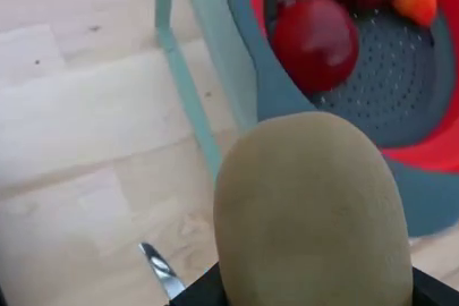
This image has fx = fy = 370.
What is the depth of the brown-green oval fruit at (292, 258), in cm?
8.0
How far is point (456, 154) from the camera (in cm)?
20.3
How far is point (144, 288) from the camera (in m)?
0.334
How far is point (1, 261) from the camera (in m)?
0.306
